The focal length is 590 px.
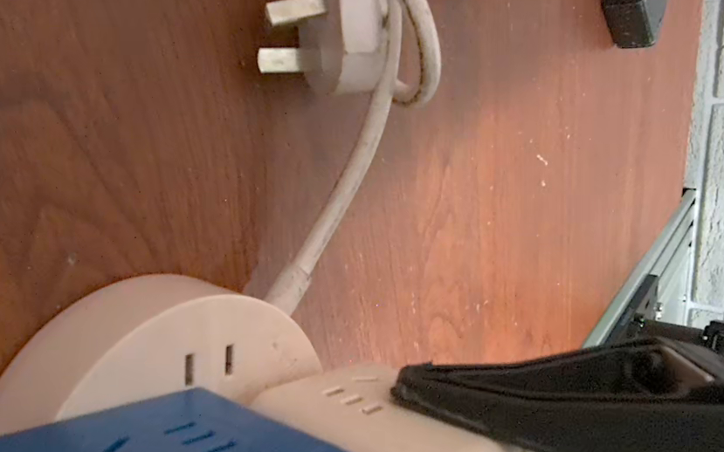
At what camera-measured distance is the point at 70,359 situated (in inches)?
4.93

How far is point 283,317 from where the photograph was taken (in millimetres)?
165

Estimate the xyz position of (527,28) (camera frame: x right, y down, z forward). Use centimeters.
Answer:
(8.8, -9.8, 32.9)

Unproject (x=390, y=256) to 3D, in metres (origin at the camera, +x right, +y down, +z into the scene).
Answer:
(0.012, 0.013, 0.253)

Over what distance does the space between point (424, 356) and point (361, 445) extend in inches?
6.39

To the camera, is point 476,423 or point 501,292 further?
point 501,292

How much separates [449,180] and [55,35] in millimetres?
188

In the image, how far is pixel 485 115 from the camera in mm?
305

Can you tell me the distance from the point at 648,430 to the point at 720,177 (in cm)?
79.9

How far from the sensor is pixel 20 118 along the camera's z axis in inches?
5.08

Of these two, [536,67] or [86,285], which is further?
[536,67]

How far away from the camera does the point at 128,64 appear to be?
148mm

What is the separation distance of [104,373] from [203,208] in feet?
0.20

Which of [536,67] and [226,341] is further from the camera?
[536,67]

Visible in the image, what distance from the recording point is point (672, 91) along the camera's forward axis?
1.945 feet

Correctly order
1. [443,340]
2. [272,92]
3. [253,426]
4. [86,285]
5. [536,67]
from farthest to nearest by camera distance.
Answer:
[536,67] → [443,340] → [272,92] → [86,285] → [253,426]

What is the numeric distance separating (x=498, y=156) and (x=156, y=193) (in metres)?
0.21

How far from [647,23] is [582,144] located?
86mm

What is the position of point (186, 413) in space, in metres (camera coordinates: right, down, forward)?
(-0.039, 0.039, 0.125)

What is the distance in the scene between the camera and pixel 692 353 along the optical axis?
152 millimetres

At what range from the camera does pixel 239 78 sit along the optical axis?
0.18m

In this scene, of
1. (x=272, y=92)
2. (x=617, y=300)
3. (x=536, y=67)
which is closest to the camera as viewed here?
(x=272, y=92)

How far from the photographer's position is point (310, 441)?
117 mm
